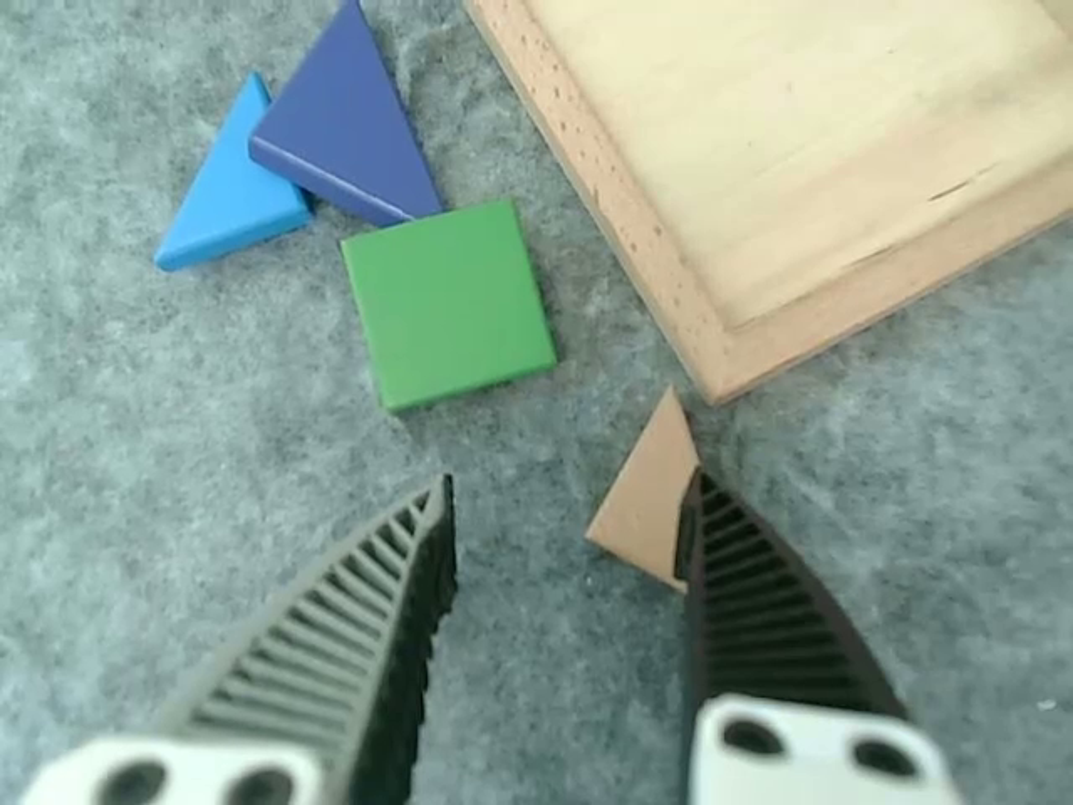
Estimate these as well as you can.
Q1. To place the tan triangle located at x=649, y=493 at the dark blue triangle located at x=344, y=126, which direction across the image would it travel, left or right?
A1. left

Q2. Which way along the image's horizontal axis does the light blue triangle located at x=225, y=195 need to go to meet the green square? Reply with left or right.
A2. right

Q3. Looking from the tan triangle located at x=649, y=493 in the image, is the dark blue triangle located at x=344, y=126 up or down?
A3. up

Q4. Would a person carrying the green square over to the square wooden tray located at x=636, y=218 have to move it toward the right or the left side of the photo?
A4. right

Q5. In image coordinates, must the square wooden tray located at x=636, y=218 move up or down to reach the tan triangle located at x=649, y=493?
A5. down

